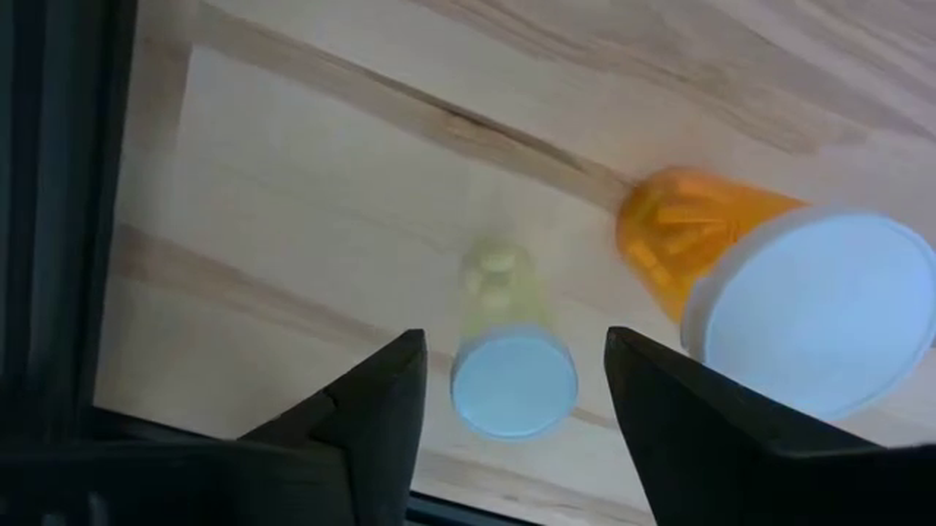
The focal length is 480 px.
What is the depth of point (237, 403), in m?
0.176
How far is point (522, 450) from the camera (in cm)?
18.4
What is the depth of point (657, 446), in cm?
8.2
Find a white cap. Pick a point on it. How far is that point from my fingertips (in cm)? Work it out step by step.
Where the fingertips would meet: pixel (516, 351), depth ≈ 11.0 cm
White cap: pixel (515, 382), depth ≈ 9.4 cm
Forward = object depth − fingertip depth = 9.4 − 11.0 = -1.6 cm
Right of the fingertips ≈ -0.2 cm
Down from the fingertips ≈ 0.4 cm
Total distance = √(forward² + right² + down²) = √((-1.6)² + (-0.2)² + 0.4²) = 1.7 cm
